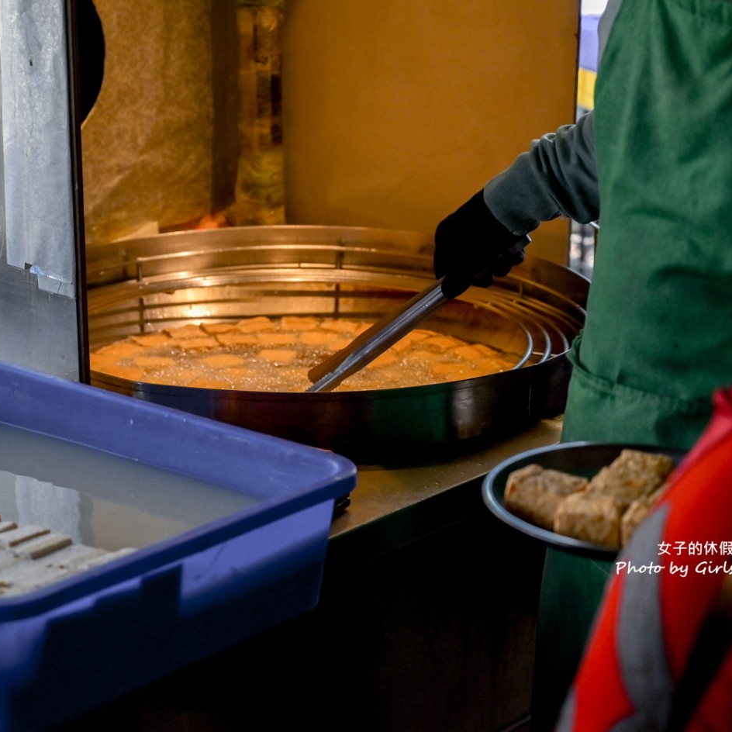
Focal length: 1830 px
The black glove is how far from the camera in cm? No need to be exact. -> 240 cm
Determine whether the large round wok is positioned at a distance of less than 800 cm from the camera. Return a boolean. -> True
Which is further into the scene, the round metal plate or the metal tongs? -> The metal tongs
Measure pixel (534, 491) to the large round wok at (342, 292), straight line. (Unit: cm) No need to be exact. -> 131 cm
